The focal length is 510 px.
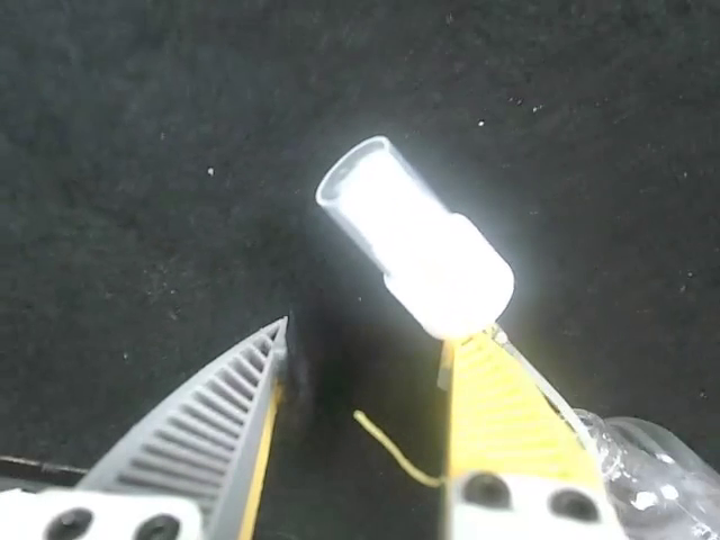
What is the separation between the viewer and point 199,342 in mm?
155

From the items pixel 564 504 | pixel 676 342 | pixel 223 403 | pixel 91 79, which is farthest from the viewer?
pixel 676 342

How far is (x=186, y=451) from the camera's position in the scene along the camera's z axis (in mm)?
90

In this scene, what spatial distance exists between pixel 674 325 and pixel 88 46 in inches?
7.58

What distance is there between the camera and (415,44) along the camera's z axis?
0.139 metres

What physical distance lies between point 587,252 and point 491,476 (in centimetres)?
10.1

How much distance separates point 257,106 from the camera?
0.138 meters

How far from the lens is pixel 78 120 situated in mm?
134

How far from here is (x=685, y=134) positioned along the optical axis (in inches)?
5.92

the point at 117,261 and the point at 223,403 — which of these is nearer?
the point at 223,403

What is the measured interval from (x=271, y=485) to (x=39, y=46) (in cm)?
14.4

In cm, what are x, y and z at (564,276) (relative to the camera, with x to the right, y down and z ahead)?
(6.7, 0.4, 16.0)

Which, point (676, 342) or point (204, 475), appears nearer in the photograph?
point (204, 475)

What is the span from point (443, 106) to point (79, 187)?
103 mm

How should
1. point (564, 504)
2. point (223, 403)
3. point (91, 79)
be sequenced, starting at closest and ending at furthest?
point (564, 504)
point (223, 403)
point (91, 79)

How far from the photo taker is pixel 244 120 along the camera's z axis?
0.455 ft

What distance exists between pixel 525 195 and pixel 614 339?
5.8cm

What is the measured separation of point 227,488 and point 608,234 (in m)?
0.133

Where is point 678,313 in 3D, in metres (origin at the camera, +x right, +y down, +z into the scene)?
(0.108, 0.016, 0.168)

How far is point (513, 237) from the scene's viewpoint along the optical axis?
15.5cm

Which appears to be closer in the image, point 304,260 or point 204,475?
point 204,475

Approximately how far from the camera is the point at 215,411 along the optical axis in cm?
10.0

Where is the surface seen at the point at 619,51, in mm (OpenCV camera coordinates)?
(75, -59, 142)
